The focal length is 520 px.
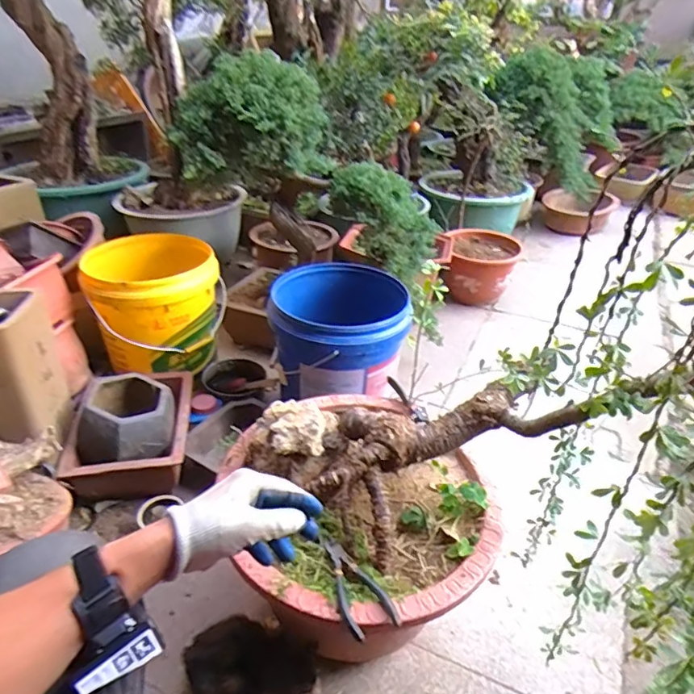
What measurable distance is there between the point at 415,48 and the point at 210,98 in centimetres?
63.5

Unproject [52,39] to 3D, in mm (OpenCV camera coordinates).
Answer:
(-1038, -1083, 1820)

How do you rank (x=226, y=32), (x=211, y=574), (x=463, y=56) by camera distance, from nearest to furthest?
(x=211, y=574), (x=463, y=56), (x=226, y=32)

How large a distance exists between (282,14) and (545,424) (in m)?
1.762

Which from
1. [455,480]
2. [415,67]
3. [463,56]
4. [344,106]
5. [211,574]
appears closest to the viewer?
[455,480]

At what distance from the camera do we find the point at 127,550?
1.440ft

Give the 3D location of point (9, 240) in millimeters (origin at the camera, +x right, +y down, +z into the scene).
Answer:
(-814, -256, 1243)

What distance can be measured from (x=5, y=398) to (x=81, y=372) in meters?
0.306

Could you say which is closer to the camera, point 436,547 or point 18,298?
point 436,547

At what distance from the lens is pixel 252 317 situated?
1514mm

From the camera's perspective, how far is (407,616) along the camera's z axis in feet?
2.043

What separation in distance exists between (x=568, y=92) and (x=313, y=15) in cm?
105.0

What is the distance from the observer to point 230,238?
80.21 inches

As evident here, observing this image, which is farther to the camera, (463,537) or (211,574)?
(211,574)

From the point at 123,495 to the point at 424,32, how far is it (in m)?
1.347

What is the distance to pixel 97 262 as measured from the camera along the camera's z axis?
128.3 centimetres

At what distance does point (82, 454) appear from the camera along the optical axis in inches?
40.28

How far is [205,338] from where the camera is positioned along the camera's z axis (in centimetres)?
127.7

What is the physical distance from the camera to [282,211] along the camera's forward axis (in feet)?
4.471

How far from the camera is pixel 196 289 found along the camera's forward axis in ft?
4.062

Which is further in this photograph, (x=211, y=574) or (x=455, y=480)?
(x=211, y=574)

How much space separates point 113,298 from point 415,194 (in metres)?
1.307

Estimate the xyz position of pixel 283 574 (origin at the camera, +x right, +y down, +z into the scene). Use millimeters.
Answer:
(-83, 297, 675)
